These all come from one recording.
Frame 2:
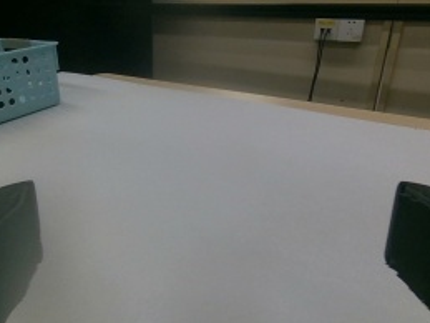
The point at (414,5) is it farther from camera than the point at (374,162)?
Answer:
yes
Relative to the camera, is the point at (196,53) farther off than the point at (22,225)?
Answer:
yes
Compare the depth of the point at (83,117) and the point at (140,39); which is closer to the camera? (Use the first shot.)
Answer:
point at (83,117)
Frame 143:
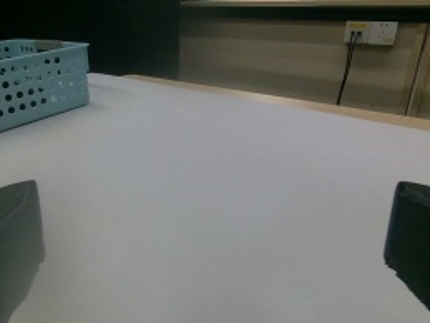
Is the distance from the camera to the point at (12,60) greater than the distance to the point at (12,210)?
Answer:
yes
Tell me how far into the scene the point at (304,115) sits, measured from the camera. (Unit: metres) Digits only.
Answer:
0.46
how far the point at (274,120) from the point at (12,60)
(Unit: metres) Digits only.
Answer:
0.32
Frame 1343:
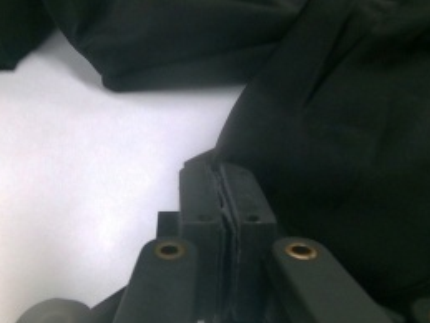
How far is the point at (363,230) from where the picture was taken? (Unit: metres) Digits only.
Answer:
0.11
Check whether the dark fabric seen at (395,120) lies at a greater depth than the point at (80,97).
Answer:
no
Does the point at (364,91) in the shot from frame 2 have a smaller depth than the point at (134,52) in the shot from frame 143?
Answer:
no
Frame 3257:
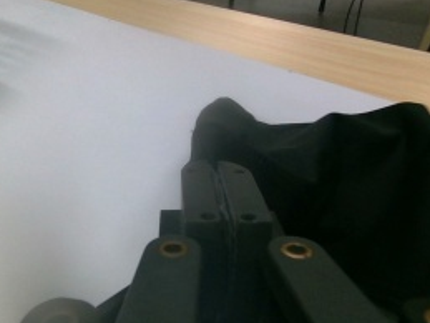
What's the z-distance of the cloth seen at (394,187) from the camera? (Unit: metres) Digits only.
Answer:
0.20
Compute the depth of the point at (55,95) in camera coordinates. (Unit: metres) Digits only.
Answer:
0.29
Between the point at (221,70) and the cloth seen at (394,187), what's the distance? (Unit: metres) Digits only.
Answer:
0.15
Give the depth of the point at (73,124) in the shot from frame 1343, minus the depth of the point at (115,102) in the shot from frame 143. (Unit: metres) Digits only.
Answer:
-0.34
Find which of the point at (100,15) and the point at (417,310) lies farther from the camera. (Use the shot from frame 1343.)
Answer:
point at (100,15)
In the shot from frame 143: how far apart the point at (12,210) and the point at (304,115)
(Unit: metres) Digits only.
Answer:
0.42
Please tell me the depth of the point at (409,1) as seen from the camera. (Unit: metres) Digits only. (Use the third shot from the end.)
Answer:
1.26
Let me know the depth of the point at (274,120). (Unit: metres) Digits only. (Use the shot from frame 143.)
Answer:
0.44
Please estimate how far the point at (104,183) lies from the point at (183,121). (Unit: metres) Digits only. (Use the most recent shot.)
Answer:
0.07
